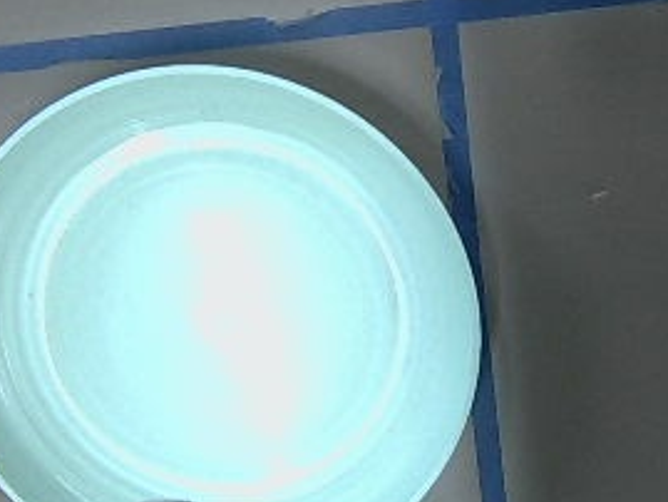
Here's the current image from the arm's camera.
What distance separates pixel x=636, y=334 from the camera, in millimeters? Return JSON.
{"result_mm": 435}
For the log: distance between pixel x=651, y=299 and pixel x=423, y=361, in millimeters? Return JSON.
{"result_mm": 90}
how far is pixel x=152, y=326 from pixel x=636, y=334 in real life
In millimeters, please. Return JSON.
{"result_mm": 184}
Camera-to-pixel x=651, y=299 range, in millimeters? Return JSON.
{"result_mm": 431}
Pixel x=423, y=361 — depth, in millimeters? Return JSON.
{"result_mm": 433}
